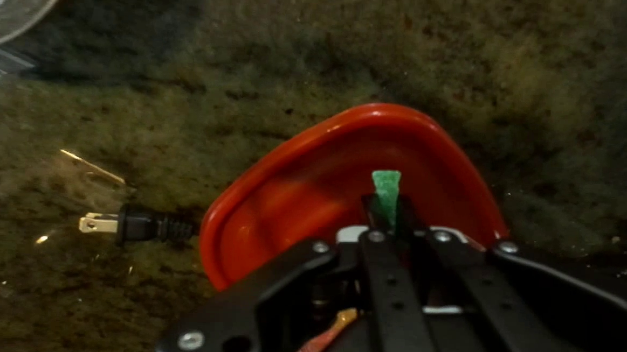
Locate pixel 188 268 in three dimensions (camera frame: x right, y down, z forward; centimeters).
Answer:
(-7.5, 5.6, 23.8)

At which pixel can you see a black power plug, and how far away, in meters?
[145, 225], 0.203 meters

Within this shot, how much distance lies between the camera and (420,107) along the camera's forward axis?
0.648 ft

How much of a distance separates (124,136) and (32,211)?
7.5cm

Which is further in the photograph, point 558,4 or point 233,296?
point 558,4

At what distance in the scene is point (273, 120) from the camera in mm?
200

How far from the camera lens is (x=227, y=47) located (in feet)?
0.61

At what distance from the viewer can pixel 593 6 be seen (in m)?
0.18

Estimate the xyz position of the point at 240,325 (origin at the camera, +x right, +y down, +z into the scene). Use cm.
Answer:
(-1.6, 3.4, 8.9)

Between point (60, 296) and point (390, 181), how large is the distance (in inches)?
8.74

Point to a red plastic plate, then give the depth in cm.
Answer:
(266, 212), 21.1 cm

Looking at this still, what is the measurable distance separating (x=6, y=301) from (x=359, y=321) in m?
0.26

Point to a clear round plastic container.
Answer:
(11,34)

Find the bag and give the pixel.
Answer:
(323, 338)

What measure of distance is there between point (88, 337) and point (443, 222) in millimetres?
241

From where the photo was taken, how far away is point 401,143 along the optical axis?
0.20 m

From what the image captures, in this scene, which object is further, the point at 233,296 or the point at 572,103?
the point at 572,103

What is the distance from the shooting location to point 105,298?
248 millimetres

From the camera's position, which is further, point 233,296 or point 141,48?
point 141,48

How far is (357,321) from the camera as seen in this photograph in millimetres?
94

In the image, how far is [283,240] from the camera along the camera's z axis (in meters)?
0.22
